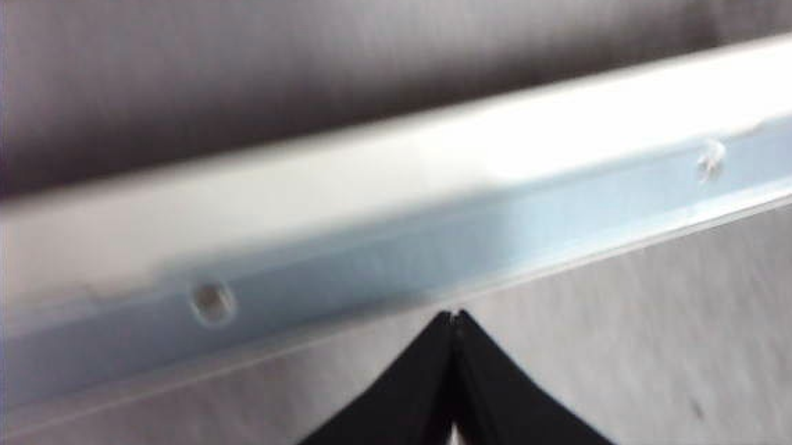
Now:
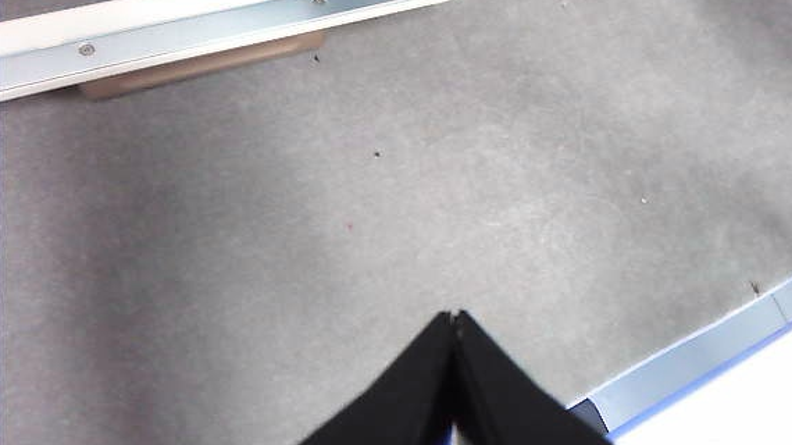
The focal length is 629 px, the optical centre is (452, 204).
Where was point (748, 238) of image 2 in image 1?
out of view
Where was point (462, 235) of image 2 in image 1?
out of view
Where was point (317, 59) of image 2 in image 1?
hidden
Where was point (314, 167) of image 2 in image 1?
hidden
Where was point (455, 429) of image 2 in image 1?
on the gripper
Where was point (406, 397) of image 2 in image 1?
on the gripper
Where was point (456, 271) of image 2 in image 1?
out of view
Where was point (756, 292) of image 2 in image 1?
out of view
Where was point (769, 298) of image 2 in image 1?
out of view
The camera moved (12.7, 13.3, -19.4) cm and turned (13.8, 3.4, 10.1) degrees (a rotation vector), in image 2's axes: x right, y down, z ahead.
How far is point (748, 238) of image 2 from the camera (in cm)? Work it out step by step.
Same point in image 1: out of view, so can't triangulate
Estimated depth ≈ 44.3 cm
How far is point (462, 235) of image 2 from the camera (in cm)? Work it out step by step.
Same point in image 1: out of view, so can't triangulate
Estimated depth ≈ 38.2 cm
